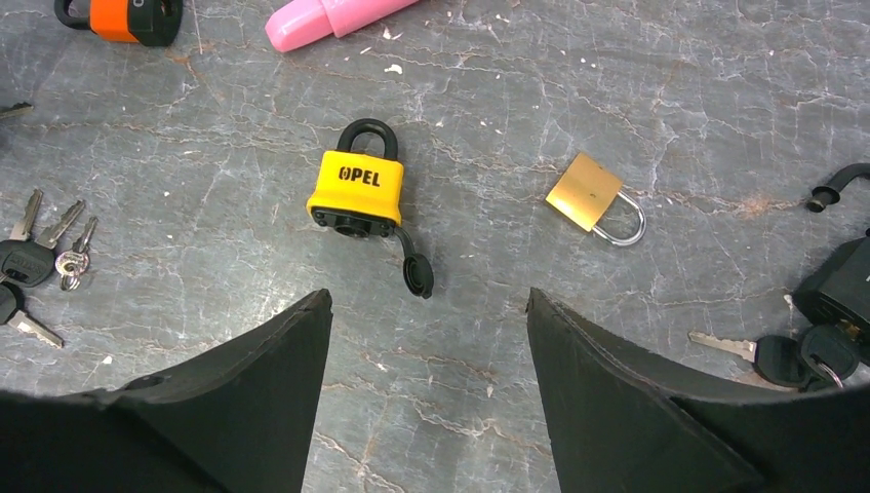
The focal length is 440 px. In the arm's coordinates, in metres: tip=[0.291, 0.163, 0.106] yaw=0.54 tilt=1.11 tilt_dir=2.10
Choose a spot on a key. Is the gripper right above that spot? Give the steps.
Key: at (772, 353)
Spot straight below the gripper: (427, 319)
Gap right in the picture ≈ 0.189 m
Gap up in the picture ≈ -0.020 m
Picture right, in the arm's axes = (cos(yaw), sin(yaw)) = (cos(0.54), sin(0.54)) = (0.858, 0.514)
Picture up, in the arm's axes = (-sin(yaw), cos(yaw)) = (-0.514, 0.858)
Move = gap right × picture right + gap up × picture up = 0.189 × (0.858, 0.514) + (-0.020) × (-0.514, 0.858) = (0.172, 0.080) m
Target = tip + move = (0.291, 0.163) + (0.172, 0.080) = (0.463, 0.243) m
Distance to move = √(0.172² + 0.080²) = 0.190 m
Lined up (within 0.02 m)? 0.190 ≥ 0.02, so no
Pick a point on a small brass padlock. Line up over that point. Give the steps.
Small brass padlock: at (584, 192)
Spot straight below the gripper: (427, 319)
Gap right in the picture ≈ 0.088 m
Gap up in the picture ≈ 0.069 m
Picture right, in the arm's axes = (cos(yaw), sin(yaw)) = (cos(0.54), sin(0.54)) = (0.858, 0.514)
Picture up, in the arm's axes = (-sin(yaw), cos(yaw)) = (-0.514, 0.858)
Move = gap right × picture right + gap up × picture up = 0.088 × (0.858, 0.514) + 0.069 × (-0.514, 0.858) = (0.040, 0.104) m
Target = tip + move = (0.291, 0.163) + (0.040, 0.104) = (0.331, 0.267) m
Distance to move = √(0.040² + 0.104²) = 0.111 m
Lined up before moving (within 0.02 m)? 0.111 ≥ 0.02, so no
